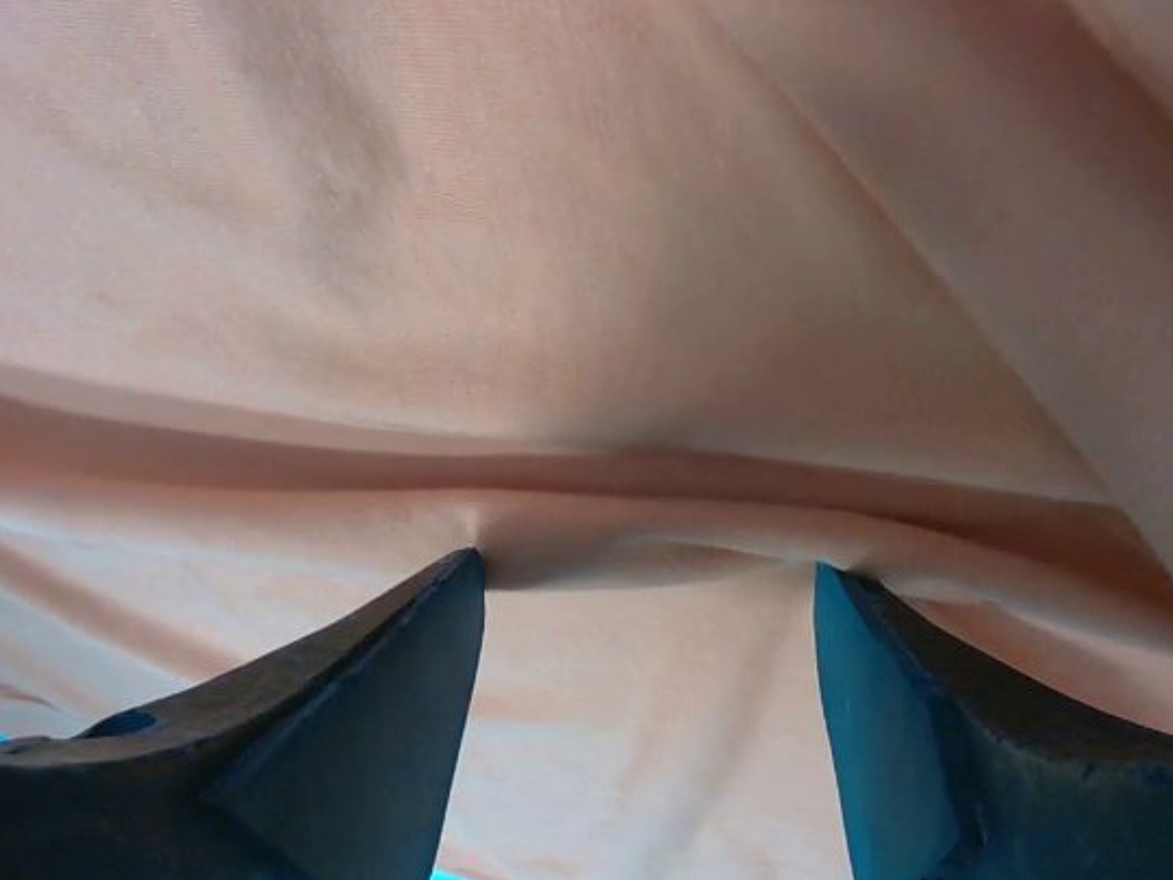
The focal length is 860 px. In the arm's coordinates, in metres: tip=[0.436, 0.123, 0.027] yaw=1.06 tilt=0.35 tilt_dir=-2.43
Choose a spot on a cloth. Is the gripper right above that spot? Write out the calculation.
Cloth: pixel (674, 277)
Going straight down, the gripper lands at: (646, 566)
Offset right in the image ≈ 0.005 m
Offset up in the image ≈ 0.055 m
Image right, in the arm's axes = (cos(yaw), sin(yaw)) = (cos(1.06), sin(1.06)) = (0.489, 0.872)
Image up, in the arm's axes = (-sin(yaw), cos(yaw)) = (-0.872, 0.489)
Move = offset right × image right + offset up × image up = 0.005 × (0.489, 0.872) + 0.055 × (-0.872, 0.489) = (-0.046, 0.031) m
Goal = tip + move = (0.436, 0.123) + (-0.046, 0.031) = (0.390, 0.154) m
Length of the move = √((-0.046)² + 0.031²) = 0.055 m
Lined up (within 0.02 m)? 0.055 ≥ 0.02, so no
